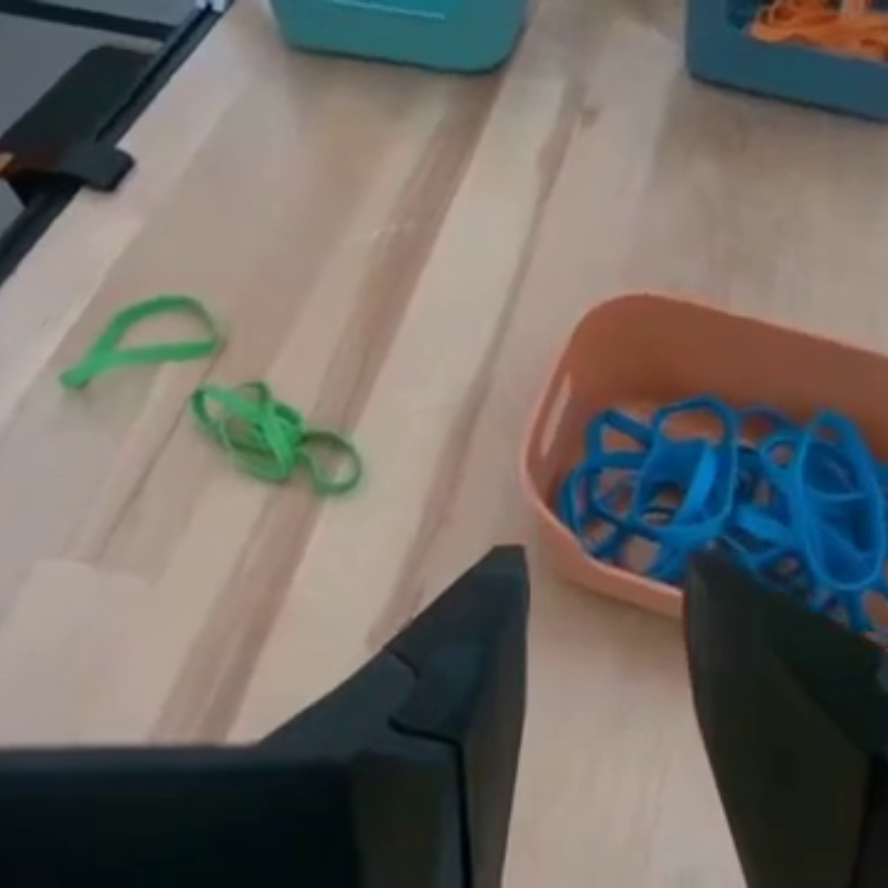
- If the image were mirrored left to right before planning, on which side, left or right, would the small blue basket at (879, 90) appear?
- left
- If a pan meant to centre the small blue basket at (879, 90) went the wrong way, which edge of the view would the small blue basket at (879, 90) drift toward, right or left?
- right
